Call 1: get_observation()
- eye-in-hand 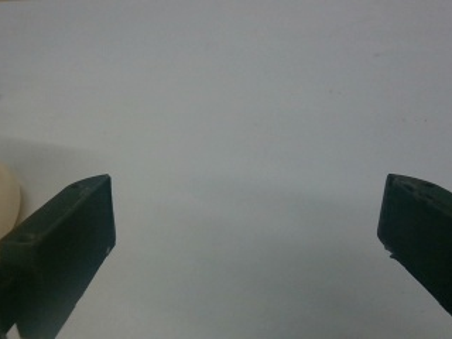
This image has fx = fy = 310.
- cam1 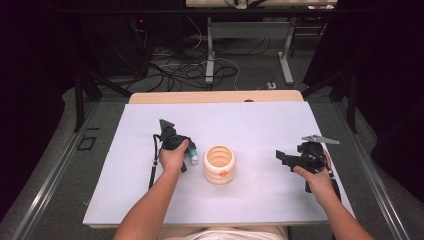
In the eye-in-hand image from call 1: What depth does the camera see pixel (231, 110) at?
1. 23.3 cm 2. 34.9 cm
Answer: 1.
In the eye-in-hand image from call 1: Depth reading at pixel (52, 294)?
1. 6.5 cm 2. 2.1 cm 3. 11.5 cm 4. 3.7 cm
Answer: 1.
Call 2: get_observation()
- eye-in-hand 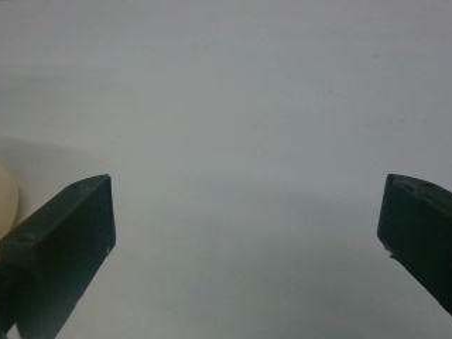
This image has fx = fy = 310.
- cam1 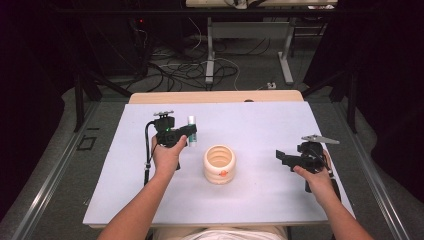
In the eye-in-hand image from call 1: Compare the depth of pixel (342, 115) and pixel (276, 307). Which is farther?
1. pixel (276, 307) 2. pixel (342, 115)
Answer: 2.
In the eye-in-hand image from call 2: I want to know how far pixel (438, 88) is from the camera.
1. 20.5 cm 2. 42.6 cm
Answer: 1.
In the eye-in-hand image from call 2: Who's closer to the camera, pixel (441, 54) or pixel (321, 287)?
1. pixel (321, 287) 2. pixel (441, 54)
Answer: 1.
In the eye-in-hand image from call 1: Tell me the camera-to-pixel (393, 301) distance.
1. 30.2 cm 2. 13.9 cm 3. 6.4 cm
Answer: 2.
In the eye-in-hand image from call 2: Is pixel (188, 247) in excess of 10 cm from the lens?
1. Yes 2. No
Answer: 1.
